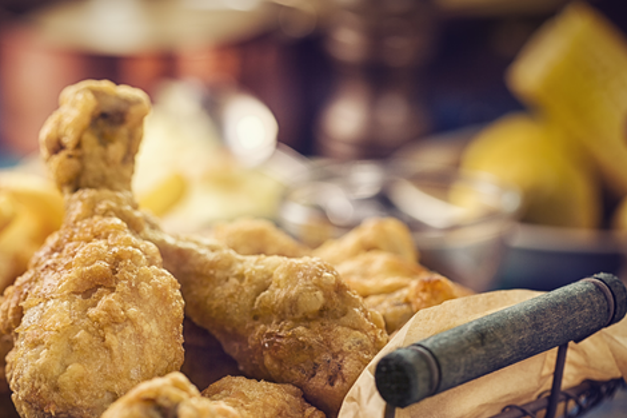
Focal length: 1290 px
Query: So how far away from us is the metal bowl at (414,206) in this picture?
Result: 0.655 meters
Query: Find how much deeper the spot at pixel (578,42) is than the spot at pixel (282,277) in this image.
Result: 0.301 meters
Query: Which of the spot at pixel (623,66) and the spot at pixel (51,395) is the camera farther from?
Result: The spot at pixel (623,66)
